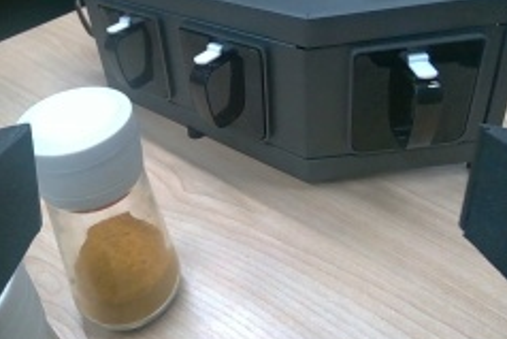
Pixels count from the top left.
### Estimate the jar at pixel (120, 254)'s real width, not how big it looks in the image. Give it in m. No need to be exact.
0.05

